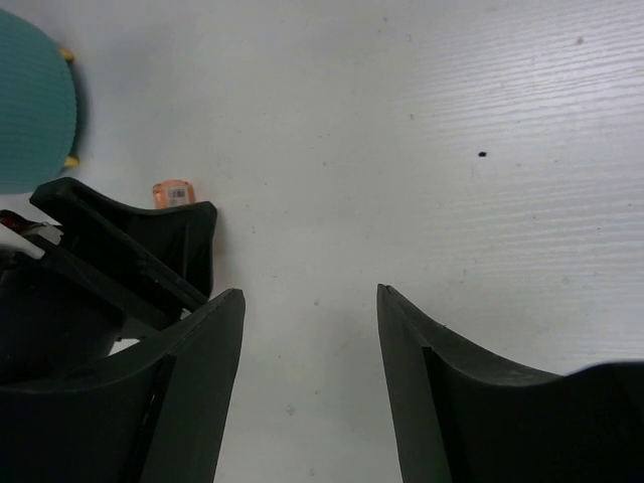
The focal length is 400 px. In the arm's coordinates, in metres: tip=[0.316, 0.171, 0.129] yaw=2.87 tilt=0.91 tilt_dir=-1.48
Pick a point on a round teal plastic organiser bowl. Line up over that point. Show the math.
Round teal plastic organiser bowl: pixel (36, 85)
Going straight down, the gripper lands at: (386, 268)
Offset right in the picture: about -0.245 m
Offset up in the picture: about 0.131 m
Picture right, in the arm's axes = (cos(yaw), sin(yaw)) = (cos(2.87), sin(2.87)) = (-0.963, 0.268)
Picture up, in the arm's axes = (-sin(yaw), cos(yaw)) = (-0.268, -0.963)
Move = offset right * picture right + offset up * picture up = -0.245 * (-0.963, 0.268) + 0.131 * (-0.268, -0.963) = (0.201, -0.192) m
Goal = tip + move = (0.316, 0.171) + (0.201, -0.192) = (0.517, -0.021) m
Distance to move = sqrt(0.201^2 + (-0.192)^2) = 0.278 m
Lined up before the move (within 0.02 m)? 0.278 >= 0.02, so no
